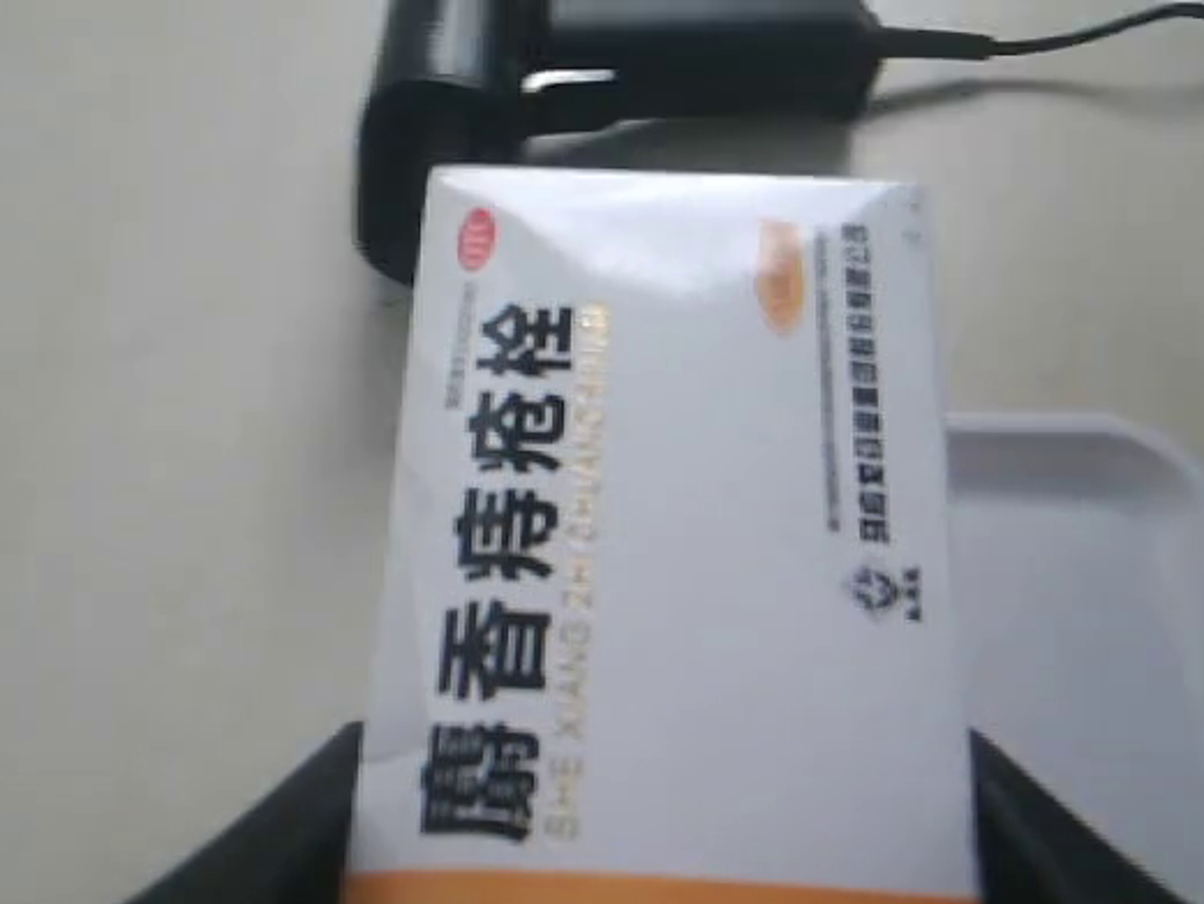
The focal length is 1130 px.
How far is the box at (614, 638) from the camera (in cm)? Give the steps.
True size ≈ 5.1 cm
Endpoints: (382, 638), (953, 638)
Size in pixels = 953 - 382 = 571 px
Depth = focal length × true size / size in pixels = 1130 × 5.1 / 571 = 10.1 cm
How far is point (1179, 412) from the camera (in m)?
0.313
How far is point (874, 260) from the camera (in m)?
0.116
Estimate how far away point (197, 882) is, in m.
0.083
